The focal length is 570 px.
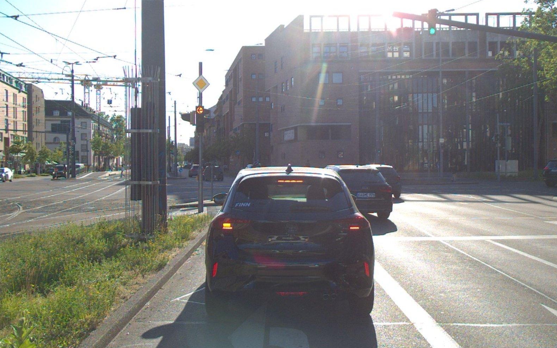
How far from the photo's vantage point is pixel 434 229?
43.0 ft

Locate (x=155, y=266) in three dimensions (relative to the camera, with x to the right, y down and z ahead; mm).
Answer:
(-1669, 1199, 7824)

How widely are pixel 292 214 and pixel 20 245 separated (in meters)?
8.17

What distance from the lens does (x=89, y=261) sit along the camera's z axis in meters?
8.30

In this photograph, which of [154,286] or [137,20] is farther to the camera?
[137,20]

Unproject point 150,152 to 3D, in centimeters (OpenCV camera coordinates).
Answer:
(-229, -37, 1021)

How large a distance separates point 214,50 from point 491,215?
17020 millimetres

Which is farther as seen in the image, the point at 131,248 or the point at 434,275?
the point at 131,248

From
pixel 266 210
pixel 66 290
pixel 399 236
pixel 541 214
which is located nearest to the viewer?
pixel 266 210

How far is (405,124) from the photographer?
71.9 m

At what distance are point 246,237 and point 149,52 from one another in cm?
651

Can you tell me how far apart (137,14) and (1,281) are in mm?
6487

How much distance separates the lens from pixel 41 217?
1876cm

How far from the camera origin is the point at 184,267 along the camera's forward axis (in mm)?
8248

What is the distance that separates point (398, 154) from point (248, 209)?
225 feet

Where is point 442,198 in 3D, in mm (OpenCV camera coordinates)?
(7318, 1040, 25212)

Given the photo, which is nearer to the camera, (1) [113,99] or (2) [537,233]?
(2) [537,233]

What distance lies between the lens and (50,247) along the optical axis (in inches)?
430

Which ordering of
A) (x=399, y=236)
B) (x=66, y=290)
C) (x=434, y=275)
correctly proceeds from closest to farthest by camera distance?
(x=66, y=290), (x=434, y=275), (x=399, y=236)

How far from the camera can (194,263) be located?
8680mm

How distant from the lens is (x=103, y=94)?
130ft

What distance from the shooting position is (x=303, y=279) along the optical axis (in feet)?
18.1

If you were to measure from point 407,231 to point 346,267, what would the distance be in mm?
7847
